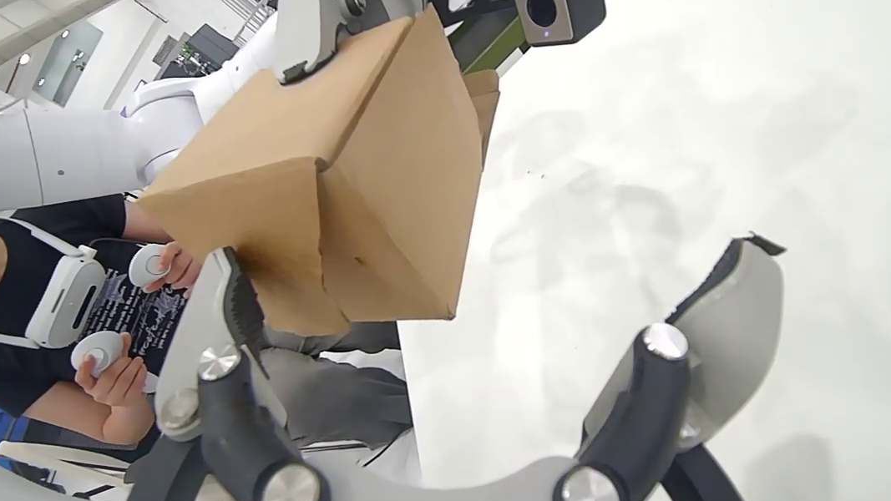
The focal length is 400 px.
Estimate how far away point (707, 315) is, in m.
0.075
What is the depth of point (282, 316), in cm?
14.8
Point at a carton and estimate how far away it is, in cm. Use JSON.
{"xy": [340, 182], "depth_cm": 10.3}
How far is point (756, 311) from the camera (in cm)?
7.4
